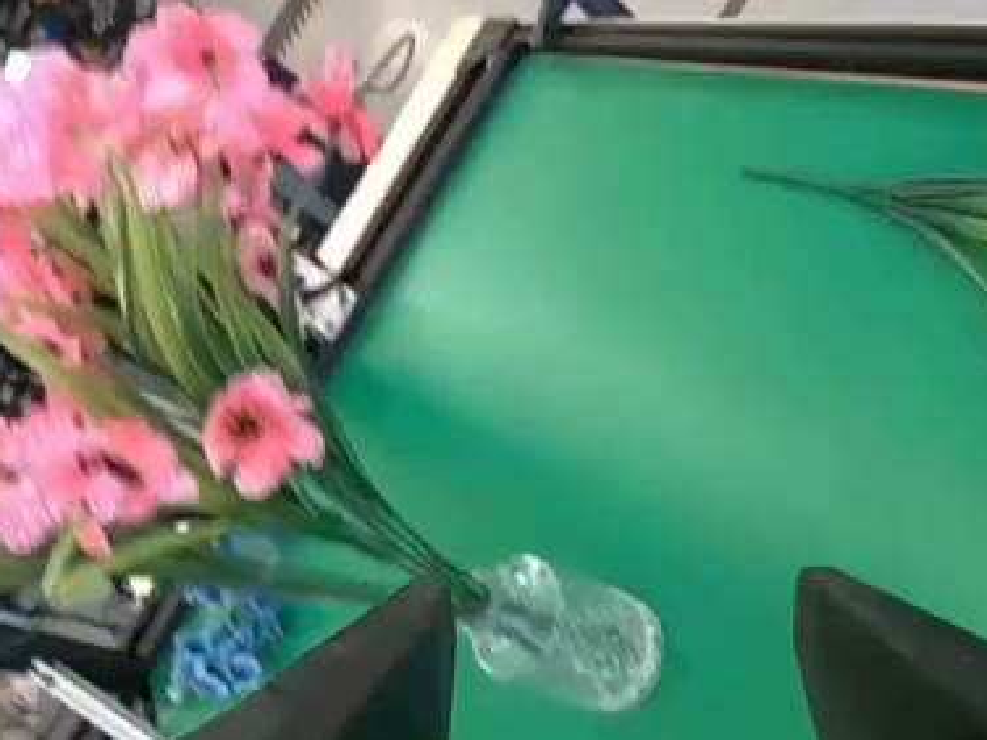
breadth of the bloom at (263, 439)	3 cm.
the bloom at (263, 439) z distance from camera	22 cm.
